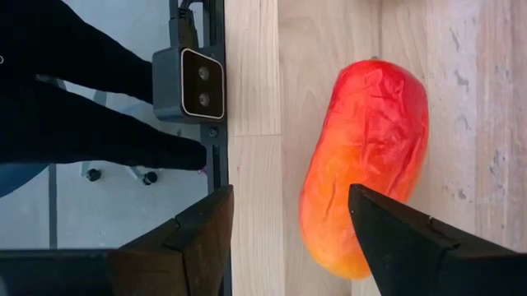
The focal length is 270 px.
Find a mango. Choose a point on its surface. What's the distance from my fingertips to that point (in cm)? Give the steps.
Where the fingertips would meet: pixel (291, 196), depth ≈ 10.9 cm
Mango: pixel (366, 164), depth ≈ 12.5 cm
Forward = object depth - fingertip depth = 12.5 - 10.9 = 1.6 cm
Right of the fingertips ≈ 3.7 cm
Down from the fingertips ≈ -1.2 cm
Total distance = sqrt(forward^2 + right^2 + down^2) = sqrt(1.6^2 + 3.7^2 + (-1.2)^2) = 4.2 cm
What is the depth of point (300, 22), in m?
0.185
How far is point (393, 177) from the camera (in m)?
0.124
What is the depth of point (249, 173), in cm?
20.3
